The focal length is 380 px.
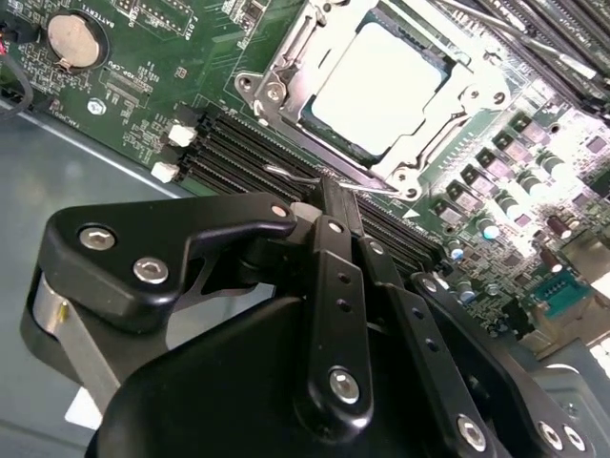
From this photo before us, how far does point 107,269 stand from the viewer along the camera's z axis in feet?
0.22

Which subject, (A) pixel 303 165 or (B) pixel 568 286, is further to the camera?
(B) pixel 568 286

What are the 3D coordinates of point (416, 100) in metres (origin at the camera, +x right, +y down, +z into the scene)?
(0.047, -0.053, 0.157)

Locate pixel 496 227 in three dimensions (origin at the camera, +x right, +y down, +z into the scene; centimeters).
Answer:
(9.6, 0.0, 18.8)

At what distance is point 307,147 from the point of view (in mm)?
175

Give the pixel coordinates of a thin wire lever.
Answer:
[276, 170]

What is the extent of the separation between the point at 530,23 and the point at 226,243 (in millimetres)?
143

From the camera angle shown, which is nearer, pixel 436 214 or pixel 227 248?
pixel 227 248

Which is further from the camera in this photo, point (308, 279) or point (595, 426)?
point (595, 426)

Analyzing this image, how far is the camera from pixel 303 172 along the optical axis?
7.18 inches

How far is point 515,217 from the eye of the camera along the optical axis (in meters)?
0.18

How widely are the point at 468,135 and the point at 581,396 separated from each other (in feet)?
0.43

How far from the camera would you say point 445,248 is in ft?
0.67

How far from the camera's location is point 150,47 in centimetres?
15.6

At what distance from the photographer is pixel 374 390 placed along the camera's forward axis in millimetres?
73

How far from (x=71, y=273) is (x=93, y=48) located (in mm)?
124

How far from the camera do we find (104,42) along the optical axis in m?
0.15

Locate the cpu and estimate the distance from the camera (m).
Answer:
[381,81], 0.152 m

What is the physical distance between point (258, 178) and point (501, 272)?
0.480 feet
